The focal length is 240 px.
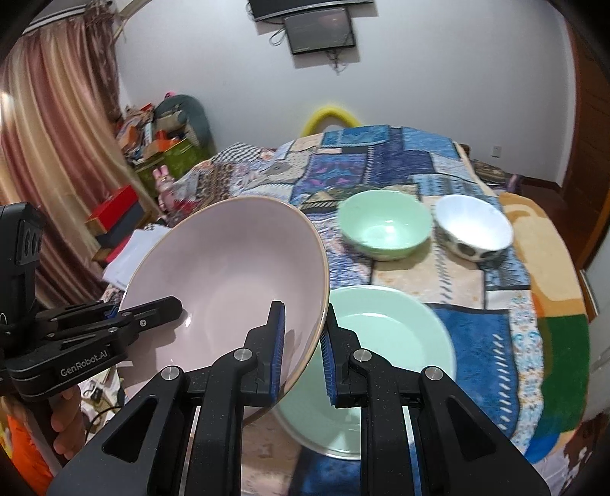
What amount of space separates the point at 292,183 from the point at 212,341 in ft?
1.849

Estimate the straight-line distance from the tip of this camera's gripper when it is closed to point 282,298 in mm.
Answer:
21

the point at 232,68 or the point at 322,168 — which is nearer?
the point at 322,168

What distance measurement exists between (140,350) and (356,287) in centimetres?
22.7

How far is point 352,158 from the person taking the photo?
70.0 centimetres

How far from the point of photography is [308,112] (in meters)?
1.335

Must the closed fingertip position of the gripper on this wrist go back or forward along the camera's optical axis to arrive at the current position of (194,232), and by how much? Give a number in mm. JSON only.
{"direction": "forward", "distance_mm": 32}

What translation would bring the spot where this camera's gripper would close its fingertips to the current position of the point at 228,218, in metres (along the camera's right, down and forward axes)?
(-0.050, -0.061, 0.030)

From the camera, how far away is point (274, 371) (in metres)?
0.071

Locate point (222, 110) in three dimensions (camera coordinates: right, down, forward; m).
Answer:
(-0.539, -1.022, 1.393)

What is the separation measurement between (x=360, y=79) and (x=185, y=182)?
115.9 centimetres

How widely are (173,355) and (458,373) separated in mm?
260

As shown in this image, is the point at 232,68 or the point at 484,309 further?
the point at 232,68

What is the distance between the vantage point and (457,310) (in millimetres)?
229

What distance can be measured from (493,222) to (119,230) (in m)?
1.229

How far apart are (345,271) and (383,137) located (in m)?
0.607

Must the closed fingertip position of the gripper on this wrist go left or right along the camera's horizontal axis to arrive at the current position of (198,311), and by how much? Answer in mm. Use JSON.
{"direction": "left", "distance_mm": 74}

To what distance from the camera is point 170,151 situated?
1.260 metres

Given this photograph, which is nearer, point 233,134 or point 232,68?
point 232,68

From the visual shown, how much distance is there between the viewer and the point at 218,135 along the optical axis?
1543 millimetres

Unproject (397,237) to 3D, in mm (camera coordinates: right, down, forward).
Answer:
(152, -26, 341)

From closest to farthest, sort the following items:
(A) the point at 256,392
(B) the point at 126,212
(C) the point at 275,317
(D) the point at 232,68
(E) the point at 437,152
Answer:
1. (A) the point at 256,392
2. (C) the point at 275,317
3. (E) the point at 437,152
4. (B) the point at 126,212
5. (D) the point at 232,68

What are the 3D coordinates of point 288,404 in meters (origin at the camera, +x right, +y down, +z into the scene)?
(-0.009, 0.143, 0.192)

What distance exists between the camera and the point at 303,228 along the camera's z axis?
13.0cm

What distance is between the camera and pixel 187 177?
0.909 meters

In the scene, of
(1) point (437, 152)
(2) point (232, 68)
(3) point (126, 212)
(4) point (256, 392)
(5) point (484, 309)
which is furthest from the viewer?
(2) point (232, 68)

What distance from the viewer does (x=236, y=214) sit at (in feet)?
0.515
